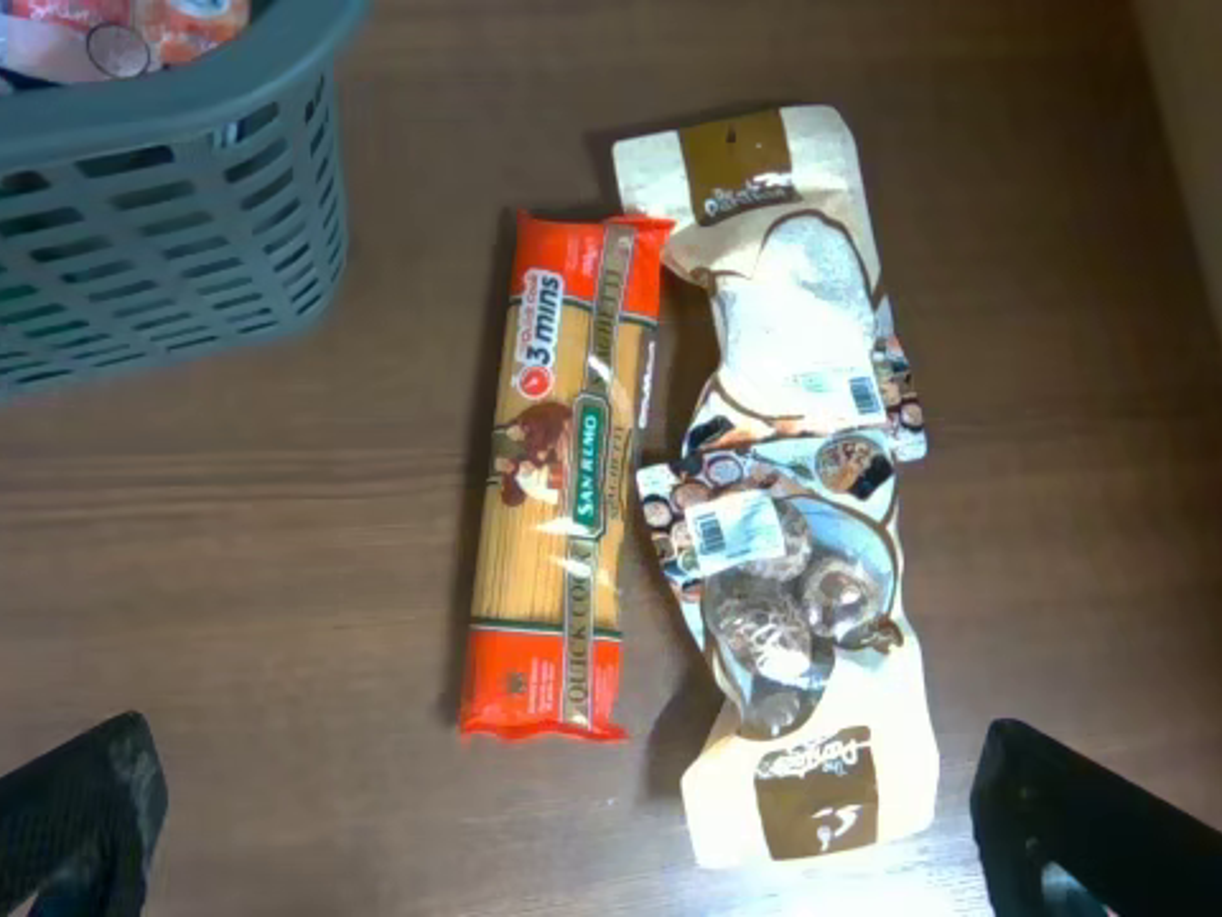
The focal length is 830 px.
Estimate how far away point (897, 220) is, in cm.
54.5
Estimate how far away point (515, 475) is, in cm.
44.4
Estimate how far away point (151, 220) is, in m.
0.283
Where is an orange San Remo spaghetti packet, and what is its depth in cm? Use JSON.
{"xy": [574, 365], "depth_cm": 45.9}
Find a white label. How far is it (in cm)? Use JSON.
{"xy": [734, 523], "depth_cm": 46.5}
